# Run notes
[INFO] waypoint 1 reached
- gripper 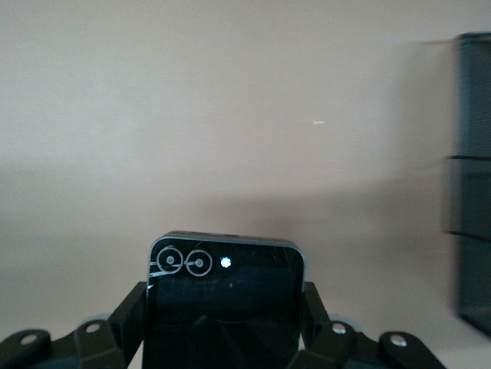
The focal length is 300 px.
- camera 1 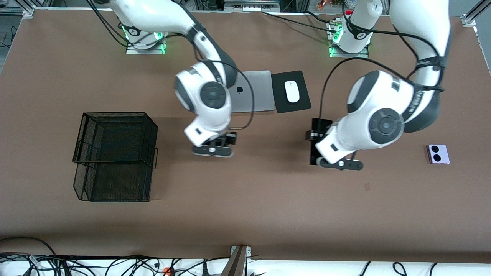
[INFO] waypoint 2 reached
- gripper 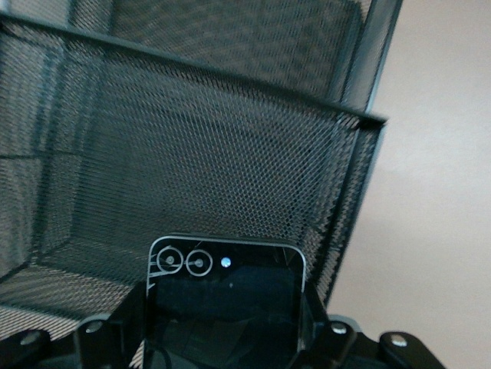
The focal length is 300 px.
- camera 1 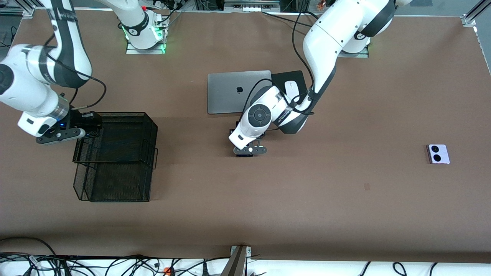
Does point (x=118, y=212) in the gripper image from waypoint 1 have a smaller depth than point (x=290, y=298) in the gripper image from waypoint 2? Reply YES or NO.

NO

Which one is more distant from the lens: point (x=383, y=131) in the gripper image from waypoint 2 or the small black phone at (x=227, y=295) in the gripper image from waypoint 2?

point (x=383, y=131) in the gripper image from waypoint 2

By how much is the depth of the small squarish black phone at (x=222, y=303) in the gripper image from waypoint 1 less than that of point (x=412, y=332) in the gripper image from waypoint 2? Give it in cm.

23.3

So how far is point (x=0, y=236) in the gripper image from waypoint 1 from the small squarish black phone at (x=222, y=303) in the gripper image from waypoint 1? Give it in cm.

28.8

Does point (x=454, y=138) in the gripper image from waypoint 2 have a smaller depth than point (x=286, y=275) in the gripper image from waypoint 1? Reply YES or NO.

NO

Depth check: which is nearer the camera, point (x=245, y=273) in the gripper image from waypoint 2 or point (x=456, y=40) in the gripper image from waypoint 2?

point (x=245, y=273) in the gripper image from waypoint 2

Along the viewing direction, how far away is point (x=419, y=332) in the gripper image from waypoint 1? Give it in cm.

35.9

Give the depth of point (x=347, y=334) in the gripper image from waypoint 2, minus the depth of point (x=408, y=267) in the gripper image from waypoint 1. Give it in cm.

-24.5

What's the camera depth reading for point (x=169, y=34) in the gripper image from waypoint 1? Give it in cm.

29.9

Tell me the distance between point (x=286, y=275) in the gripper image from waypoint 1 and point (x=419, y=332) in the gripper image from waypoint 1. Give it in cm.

32.0

